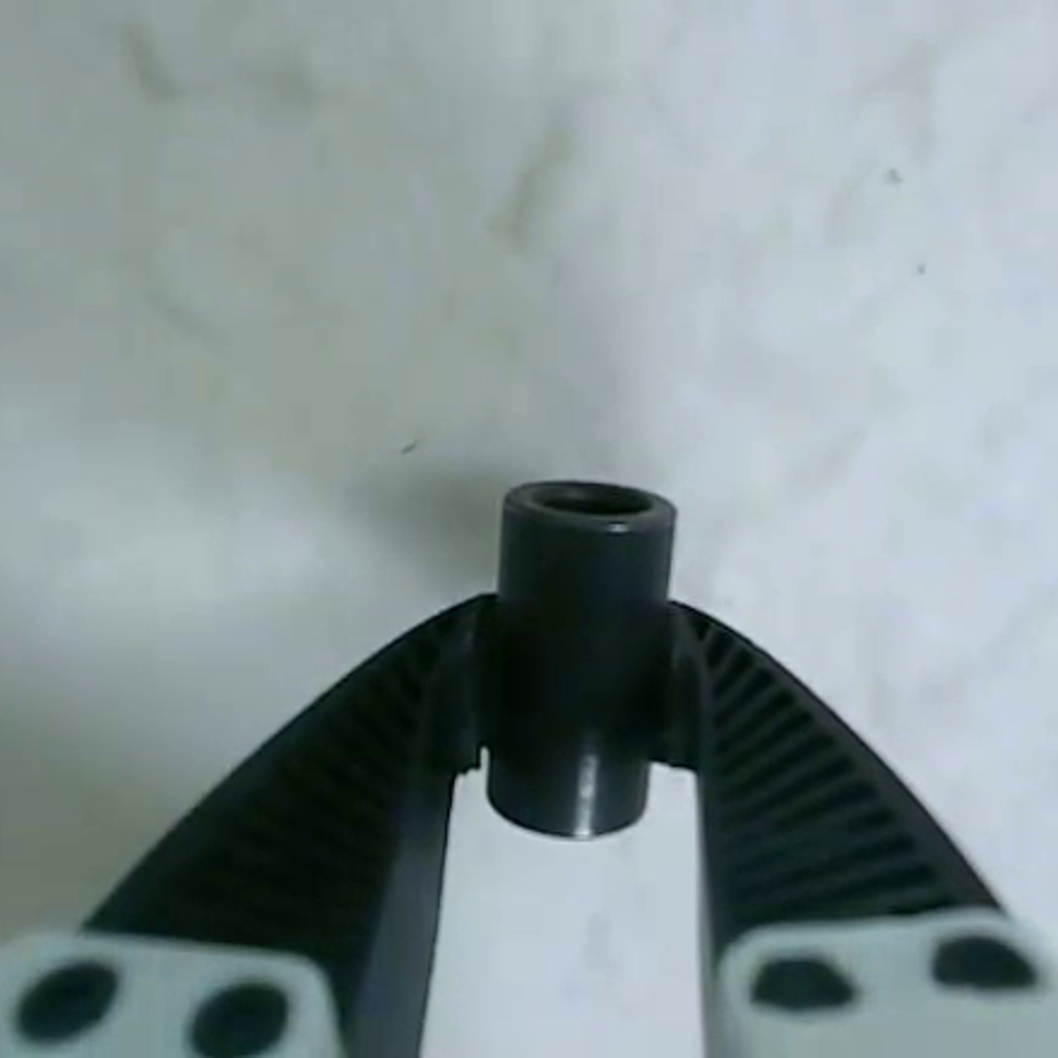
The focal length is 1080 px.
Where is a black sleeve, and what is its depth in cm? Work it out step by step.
Position in the image: (580, 539)
Edge pixels: (568, 835), (595, 485)
Span in the image = √((595 − 568)² + (835 − 485)²) = 351 px
Actual span ≈ 4.0 cm
Distance = focal length × actual span / span in the image = 1080 × 4.0 / 351 = 12.3 cm
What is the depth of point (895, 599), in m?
0.15
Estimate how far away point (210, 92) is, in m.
0.12
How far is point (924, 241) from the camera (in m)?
0.13
